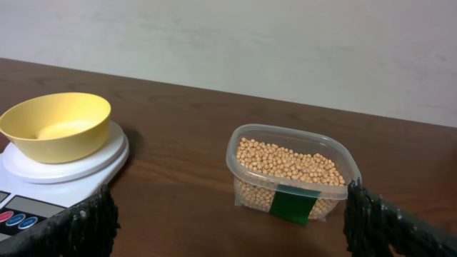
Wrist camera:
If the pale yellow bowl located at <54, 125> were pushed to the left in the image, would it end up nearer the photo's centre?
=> no
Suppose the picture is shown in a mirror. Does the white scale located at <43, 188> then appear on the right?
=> yes
